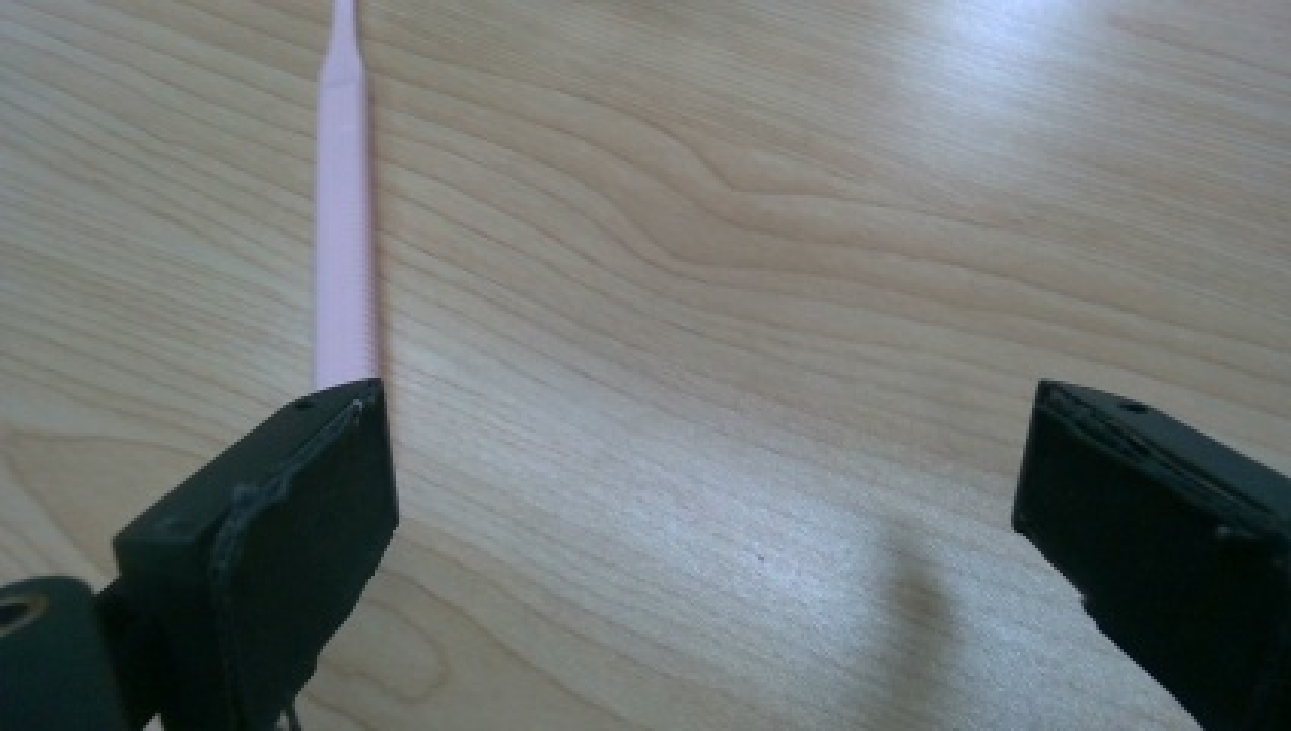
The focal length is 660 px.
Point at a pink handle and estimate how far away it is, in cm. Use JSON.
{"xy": [345, 229], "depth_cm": 14.9}
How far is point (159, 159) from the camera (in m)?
0.167
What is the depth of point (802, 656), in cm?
10.8
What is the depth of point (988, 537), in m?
0.117
